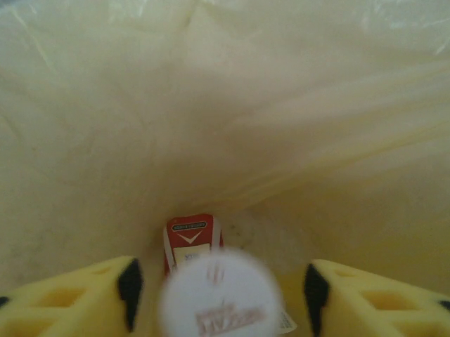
**Question:** How much lateral travel brings the tool tip in line with the blurred red-labelled bottle located at x=188, y=240?
**Answer:** 3.6 cm left to line up with the blurred red-labelled bottle located at x=188, y=240.

**Question:** would 30 cm of forward travel leave the gripper short of the blurred red-labelled bottle located at x=188, y=240
(yes/no)
**Answer:** no

